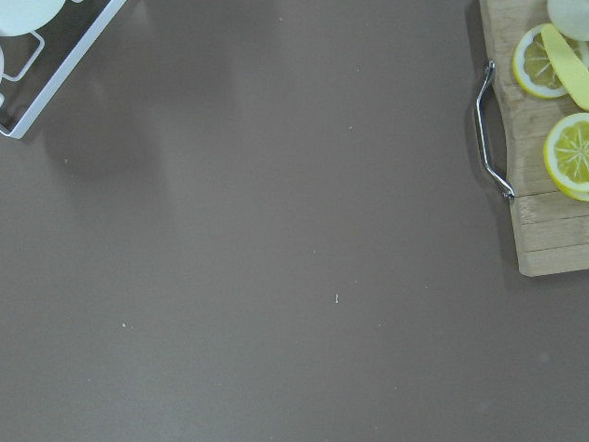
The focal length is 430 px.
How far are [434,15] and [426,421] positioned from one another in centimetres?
34.2

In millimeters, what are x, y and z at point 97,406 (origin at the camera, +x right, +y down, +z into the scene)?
(-175, 165, 384)

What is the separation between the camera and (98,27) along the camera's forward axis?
14.89 inches

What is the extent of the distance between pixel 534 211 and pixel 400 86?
0.15 metres

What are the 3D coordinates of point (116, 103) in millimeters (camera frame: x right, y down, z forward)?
(-156, -103, 380)

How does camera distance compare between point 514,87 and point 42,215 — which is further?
point 42,215

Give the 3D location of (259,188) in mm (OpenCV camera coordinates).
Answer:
(-30, -28, 373)

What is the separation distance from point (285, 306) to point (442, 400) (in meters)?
0.15

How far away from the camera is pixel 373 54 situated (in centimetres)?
36.6

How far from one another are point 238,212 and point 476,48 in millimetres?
242

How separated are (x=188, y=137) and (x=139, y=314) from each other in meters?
0.16

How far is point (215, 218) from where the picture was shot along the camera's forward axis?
376 millimetres

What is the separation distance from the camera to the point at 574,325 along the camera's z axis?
0.36m

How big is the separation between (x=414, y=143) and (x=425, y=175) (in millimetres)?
29

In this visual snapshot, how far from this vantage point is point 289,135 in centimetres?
37.1

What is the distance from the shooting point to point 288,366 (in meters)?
0.37

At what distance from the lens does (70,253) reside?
384 millimetres

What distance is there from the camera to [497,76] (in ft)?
1.14

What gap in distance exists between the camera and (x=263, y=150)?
0.37m

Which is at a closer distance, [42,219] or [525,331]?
[525,331]
